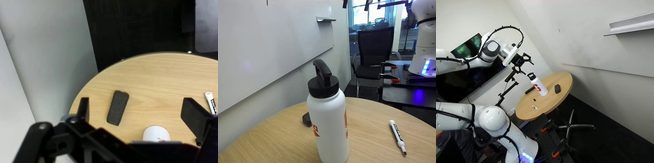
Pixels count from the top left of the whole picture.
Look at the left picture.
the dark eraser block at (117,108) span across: 4.9 cm
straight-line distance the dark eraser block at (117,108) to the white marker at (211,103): 28.0 cm
